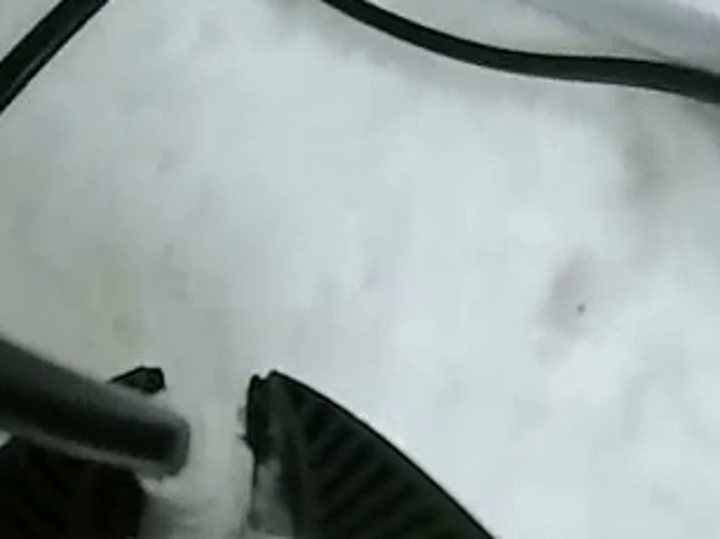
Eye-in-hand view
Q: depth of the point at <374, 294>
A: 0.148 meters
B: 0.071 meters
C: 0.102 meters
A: A
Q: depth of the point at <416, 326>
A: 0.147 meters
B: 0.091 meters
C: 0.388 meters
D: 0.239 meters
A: A
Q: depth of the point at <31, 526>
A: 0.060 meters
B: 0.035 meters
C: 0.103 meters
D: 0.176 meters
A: C
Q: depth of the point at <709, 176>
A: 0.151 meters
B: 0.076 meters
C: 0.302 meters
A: A
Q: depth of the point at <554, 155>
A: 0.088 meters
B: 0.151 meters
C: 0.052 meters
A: B
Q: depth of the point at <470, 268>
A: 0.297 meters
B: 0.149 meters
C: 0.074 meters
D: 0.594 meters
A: B
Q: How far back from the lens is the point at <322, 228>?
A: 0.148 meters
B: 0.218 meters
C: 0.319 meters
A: A
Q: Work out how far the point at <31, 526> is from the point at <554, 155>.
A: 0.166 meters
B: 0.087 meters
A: B
